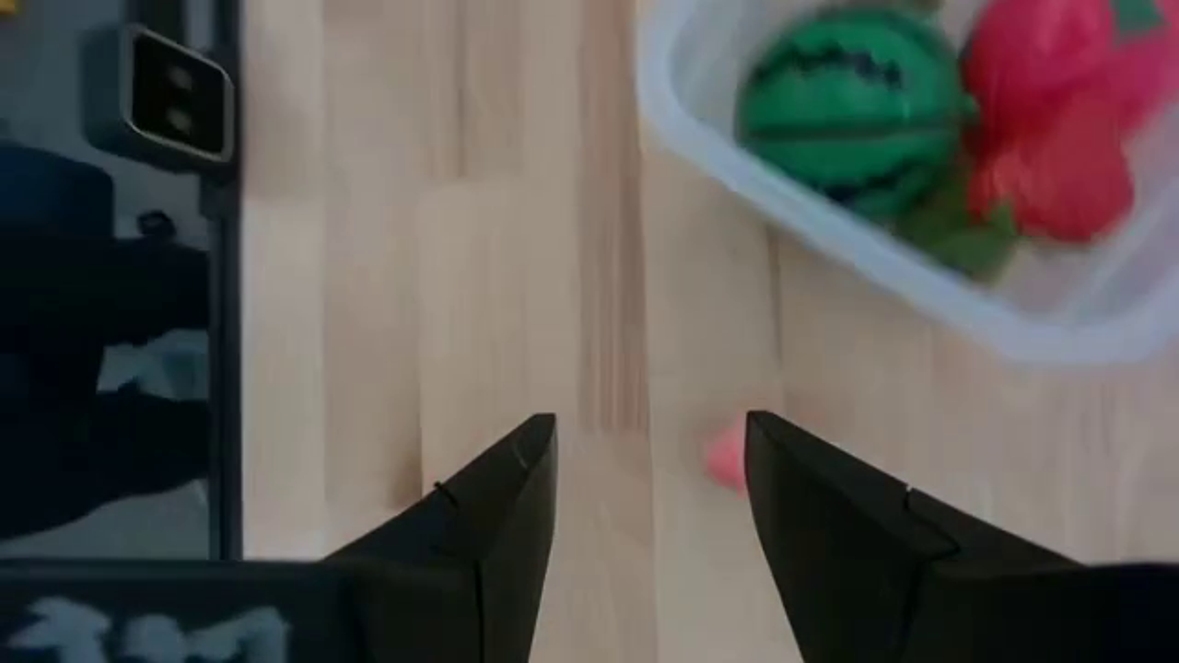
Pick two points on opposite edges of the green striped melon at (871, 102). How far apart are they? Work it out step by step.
True size ≈ 5.4 cm
Opposite edges: (768, 46), (957, 150)
Size in the image = √((957 - 768)² + (150 - 46)²) = 216 px
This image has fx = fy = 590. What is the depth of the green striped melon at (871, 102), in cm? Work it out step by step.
Depth = focal length × true size / size in the image = 590 × 5.4 / 216 = 14.8 cm
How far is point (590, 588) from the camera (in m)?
0.206
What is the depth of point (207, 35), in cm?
26.4
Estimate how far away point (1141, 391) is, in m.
0.167
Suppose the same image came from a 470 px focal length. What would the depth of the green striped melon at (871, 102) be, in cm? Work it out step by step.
Depth = focal length × true size / size in the image = 470 × 5.4 / 216 = 11.8 cm
